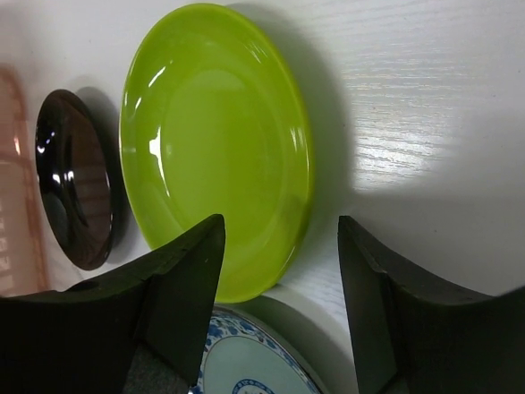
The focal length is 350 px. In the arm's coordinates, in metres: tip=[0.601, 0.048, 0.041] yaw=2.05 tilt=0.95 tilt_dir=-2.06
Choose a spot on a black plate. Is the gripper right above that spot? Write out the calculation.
Black plate: pixel (78, 177)
Spot straight below the gripper: (289, 219)
Gap right in the image ≈ -0.238 m
Gap up in the image ≈ -0.003 m
Image right, in the arm's axes = (cos(yaw), sin(yaw)) = (cos(2.05), sin(2.05)) = (-0.461, 0.887)
Image up, in the arm's axes = (-sin(yaw), cos(yaw)) = (-0.887, -0.461)
Move = gap right · image right + gap up · image up = -0.238 · (-0.461, 0.887) + (-0.003) · (-0.887, -0.461) = (0.112, -0.210) m
Goal = tip + move = (0.601, 0.048) + (0.112, -0.210) = (0.713, -0.162) m
Distance to move = √(0.112² + (-0.210)²) = 0.238 m
Lined up (within 0.02 m)? 0.238 ≥ 0.02, so no
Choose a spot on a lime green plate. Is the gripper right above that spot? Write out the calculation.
Lime green plate: pixel (215, 140)
Spot straight below the gripper: (289, 219)
Gap right in the image ≈ -0.054 m
Gap up in the image ≈ 0.034 m
Image right, in the arm's axes = (cos(yaw), sin(yaw)) = (cos(2.05), sin(2.05)) = (-0.461, 0.887)
Image up, in the arm's axes = (-sin(yaw), cos(yaw)) = (-0.887, -0.461)
Move = gap right · image right + gap up · image up = -0.054 · (-0.461, 0.887) + 0.034 · (-0.887, -0.461) = (-0.005, -0.064) m
Goal = tip + move = (0.601, 0.048) + (-0.005, -0.064) = (0.596, -0.016) m
Distance to move = √((-0.005)² + (-0.064)²) = 0.064 m
Lined up (within 0.02 m)? 0.064 ≥ 0.02, so no
